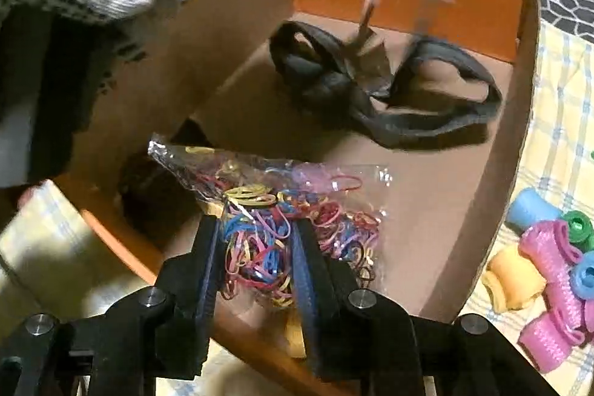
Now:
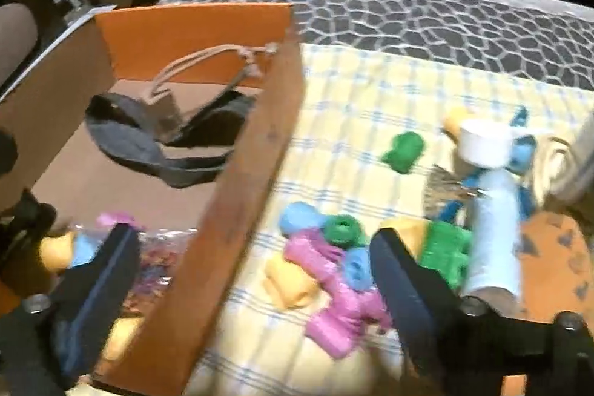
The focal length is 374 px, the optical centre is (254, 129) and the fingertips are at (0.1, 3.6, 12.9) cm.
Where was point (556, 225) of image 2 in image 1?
out of view
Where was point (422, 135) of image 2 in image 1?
out of view
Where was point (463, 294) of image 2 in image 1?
out of view
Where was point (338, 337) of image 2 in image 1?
[554, 348]
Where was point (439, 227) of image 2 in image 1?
out of view
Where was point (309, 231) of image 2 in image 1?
[554, 225]
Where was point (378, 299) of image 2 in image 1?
out of view
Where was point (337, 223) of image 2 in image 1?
[573, 219]
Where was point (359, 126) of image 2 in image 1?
[572, 114]
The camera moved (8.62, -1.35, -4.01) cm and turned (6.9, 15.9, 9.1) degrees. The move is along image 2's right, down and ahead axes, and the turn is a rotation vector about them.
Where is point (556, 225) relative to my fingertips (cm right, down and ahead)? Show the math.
Same point in image 1: out of view, so can't triangulate
Depth by eye ~ 16.8 cm
Right of the camera ~ 18.5 cm
Down from the camera ~ 5.9 cm
From the fingertips = (right, down, depth) - fingertips = (18.5, 5.9, 16.8) - (0.1, 3.6, 12.9) = (18.4, 2.3, 3.9) cm
Between the fingers? no
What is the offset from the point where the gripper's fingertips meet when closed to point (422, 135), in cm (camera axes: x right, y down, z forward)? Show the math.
Same point in image 1: out of view, so can't triangulate
Depth by eye ~ 29.3 cm
Right of the camera ~ 14.2 cm
Down from the camera ~ 0.5 cm
From the fingertips = (right, down, depth) - fingertips = (14.2, 0.5, 29.3) - (0.1, 3.6, 12.9) = (14.1, -3.1, 16.4) cm
Between the fingers? no
